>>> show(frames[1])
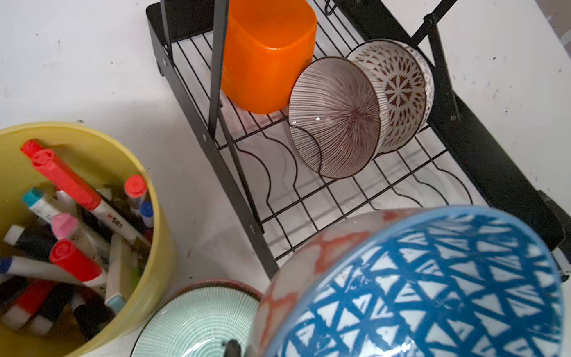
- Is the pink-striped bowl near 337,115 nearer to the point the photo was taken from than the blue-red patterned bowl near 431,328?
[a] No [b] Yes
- a
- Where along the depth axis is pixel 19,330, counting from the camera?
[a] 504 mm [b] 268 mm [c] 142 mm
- c
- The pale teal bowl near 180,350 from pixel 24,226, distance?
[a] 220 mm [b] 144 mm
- b
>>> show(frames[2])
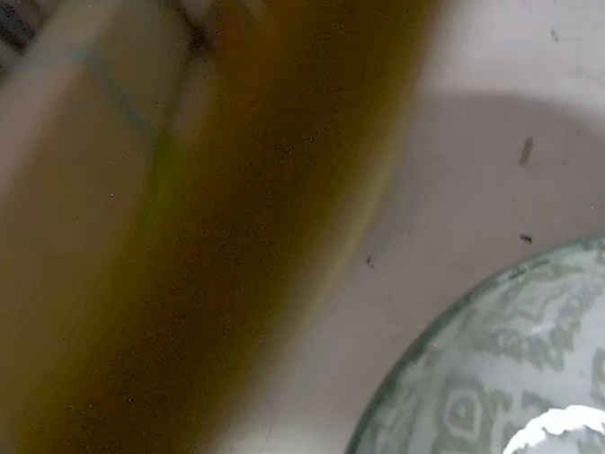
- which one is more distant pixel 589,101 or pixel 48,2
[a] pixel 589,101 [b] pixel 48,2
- a
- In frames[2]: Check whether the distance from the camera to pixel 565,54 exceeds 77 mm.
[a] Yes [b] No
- a
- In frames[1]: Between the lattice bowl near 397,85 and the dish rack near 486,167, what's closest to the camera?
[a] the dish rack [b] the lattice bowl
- b
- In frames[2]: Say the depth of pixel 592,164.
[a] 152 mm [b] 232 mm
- a
